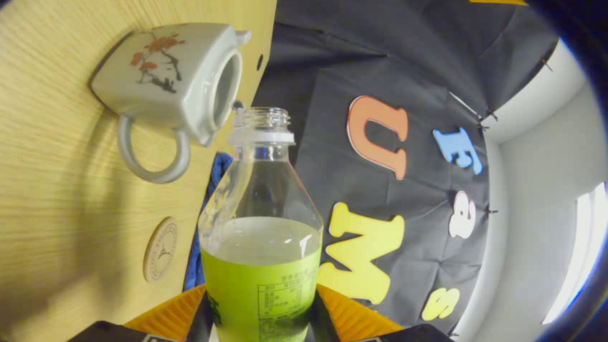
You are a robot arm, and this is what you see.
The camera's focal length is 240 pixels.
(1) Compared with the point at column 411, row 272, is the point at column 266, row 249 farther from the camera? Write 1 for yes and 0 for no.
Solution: 0
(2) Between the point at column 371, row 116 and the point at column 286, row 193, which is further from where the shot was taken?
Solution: The point at column 371, row 116.
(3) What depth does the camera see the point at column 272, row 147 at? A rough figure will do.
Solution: Approx. 4 in.
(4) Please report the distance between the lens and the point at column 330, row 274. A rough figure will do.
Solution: Approx. 25 in.
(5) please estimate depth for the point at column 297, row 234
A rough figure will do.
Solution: Approx. 4 in.
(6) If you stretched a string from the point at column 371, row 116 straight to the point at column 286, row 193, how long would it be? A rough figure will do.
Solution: Approx. 34 in.
